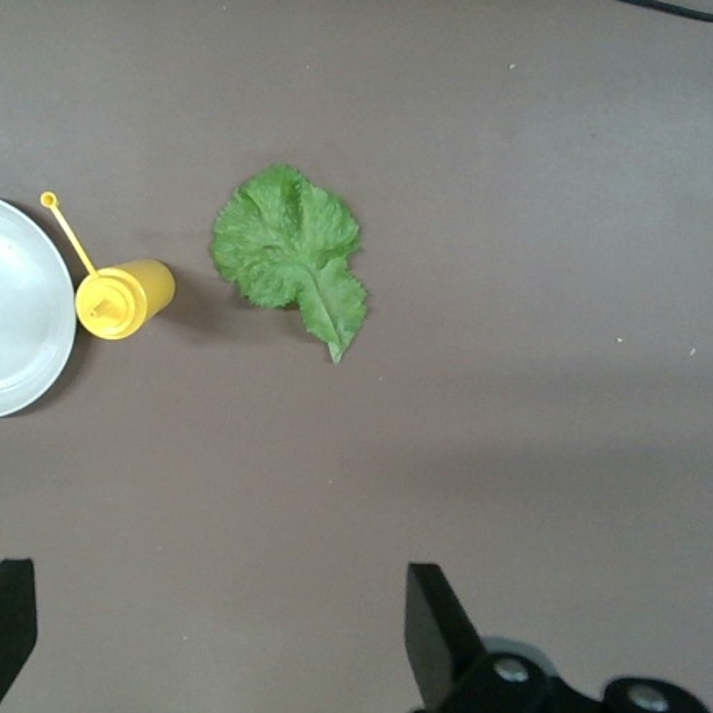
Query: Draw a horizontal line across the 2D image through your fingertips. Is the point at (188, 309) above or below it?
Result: above
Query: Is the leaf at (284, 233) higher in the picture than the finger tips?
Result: yes
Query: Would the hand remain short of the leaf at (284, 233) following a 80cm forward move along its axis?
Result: no
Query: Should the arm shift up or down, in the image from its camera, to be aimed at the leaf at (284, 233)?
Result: up
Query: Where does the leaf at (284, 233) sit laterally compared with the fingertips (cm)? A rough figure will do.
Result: 3cm to the right
